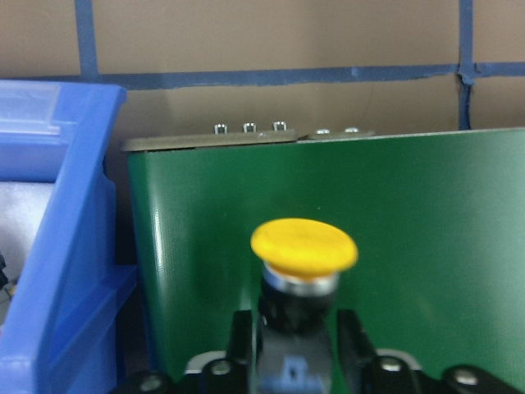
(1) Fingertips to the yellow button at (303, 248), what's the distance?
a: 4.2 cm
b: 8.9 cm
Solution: a
